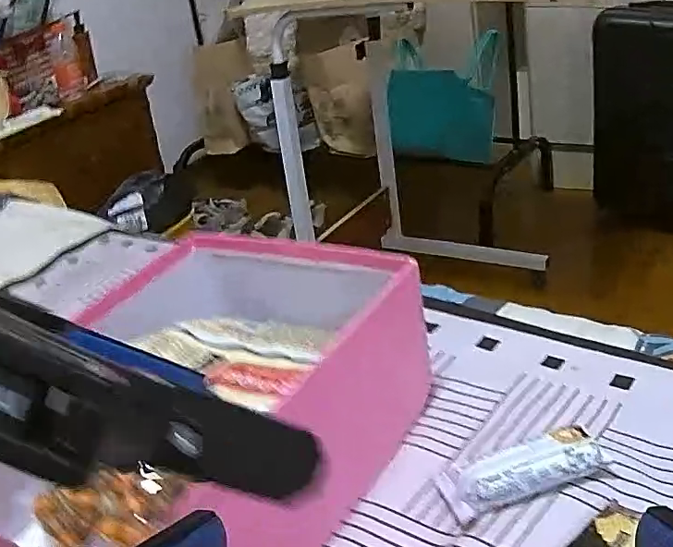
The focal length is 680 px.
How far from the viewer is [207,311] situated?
54.5cm

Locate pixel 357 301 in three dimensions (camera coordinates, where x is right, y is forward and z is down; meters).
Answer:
(0.014, 0.460, 0.019)

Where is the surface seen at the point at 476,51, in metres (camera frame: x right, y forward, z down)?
(0.304, 1.497, -0.513)

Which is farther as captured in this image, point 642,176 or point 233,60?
point 233,60

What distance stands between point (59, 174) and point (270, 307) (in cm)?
96.3

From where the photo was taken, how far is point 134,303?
1.598ft

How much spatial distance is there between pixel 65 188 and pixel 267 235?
1.712 feet

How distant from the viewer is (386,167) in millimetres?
1429

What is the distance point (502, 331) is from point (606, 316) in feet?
2.663

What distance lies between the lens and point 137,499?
36.8 centimetres

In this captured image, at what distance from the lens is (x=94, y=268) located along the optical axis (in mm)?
769

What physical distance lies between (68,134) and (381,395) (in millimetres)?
1127

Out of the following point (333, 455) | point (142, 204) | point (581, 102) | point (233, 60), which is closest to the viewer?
point (333, 455)

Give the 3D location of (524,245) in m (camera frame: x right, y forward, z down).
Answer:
(0.421, 1.518, -0.068)

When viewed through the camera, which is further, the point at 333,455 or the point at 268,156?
the point at 268,156

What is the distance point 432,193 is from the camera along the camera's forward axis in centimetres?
157.8

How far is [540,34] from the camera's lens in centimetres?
153.7

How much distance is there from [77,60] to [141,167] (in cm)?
28.1

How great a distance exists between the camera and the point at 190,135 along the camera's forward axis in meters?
2.002

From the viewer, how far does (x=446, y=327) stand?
0.539 m

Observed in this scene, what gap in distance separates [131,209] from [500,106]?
91.7 centimetres

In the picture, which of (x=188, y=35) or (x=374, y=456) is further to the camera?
(x=188, y=35)

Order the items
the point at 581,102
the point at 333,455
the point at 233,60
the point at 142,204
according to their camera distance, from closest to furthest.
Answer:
the point at 333,455 → the point at 142,204 → the point at 581,102 → the point at 233,60
